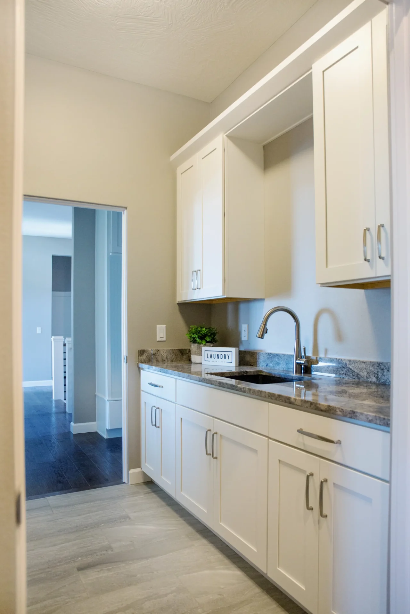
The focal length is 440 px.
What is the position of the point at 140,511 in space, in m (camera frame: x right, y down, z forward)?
(-0.39, 1.25, 2.68)

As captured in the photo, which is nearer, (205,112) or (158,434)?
(158,434)

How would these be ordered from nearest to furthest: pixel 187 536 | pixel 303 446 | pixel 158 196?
pixel 303 446, pixel 187 536, pixel 158 196

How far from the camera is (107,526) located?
249cm

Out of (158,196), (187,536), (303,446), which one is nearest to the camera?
(303,446)

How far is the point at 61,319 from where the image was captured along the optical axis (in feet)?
28.7

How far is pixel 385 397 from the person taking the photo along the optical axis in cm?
159

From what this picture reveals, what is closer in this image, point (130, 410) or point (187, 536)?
point (187, 536)

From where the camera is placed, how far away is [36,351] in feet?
27.6

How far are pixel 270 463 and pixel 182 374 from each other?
0.89 metres

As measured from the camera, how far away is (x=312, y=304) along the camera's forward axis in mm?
2434

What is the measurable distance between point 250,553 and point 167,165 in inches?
105

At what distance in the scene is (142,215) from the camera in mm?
3262

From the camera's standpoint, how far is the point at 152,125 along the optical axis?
3322mm

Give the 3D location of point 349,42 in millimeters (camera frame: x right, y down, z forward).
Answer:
(584, -1069, 1769)

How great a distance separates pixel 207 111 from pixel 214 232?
1358 mm

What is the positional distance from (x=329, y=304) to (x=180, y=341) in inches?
55.4

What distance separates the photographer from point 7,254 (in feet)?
1.87

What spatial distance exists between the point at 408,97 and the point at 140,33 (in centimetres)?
204

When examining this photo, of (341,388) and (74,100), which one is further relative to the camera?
(74,100)

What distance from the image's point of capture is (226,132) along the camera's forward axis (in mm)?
2727

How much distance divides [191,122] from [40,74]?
115 cm

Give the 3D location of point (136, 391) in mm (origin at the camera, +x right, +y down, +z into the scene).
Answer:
(-505, 625, 3219)
